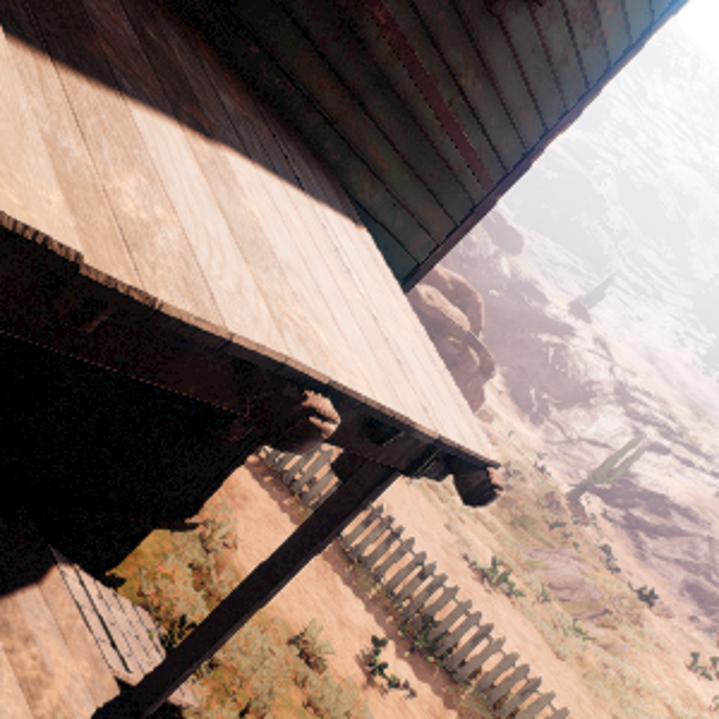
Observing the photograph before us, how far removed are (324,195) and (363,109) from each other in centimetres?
109

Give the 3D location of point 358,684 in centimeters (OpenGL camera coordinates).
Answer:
(-5, -405, -931)

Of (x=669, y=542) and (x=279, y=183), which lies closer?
(x=279, y=183)

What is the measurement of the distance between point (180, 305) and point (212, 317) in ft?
0.39

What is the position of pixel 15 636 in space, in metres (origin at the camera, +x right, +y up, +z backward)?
(-2.07, -1.66, -4.29)

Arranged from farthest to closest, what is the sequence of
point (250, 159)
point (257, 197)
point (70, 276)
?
point (250, 159) → point (257, 197) → point (70, 276)

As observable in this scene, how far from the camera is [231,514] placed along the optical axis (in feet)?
33.5

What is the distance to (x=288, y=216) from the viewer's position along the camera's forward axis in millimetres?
3093

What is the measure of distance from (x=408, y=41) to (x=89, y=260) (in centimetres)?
389

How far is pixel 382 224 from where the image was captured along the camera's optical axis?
5.93m

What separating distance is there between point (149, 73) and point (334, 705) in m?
7.39

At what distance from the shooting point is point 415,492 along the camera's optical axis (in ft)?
62.3

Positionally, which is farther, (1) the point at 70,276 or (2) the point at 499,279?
(2) the point at 499,279

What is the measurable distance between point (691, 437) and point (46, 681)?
6002cm

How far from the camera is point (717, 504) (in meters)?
50.6

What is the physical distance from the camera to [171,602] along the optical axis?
750 centimetres

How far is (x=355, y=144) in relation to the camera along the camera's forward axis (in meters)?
5.16

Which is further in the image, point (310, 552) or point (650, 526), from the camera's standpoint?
point (650, 526)

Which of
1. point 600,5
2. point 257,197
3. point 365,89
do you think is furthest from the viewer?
point 600,5

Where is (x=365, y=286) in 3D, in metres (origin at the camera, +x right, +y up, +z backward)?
(0.01, 0.33, -3.65)

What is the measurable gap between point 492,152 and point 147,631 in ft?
16.2

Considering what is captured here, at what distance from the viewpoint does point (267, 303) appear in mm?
2179

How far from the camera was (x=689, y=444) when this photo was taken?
188ft
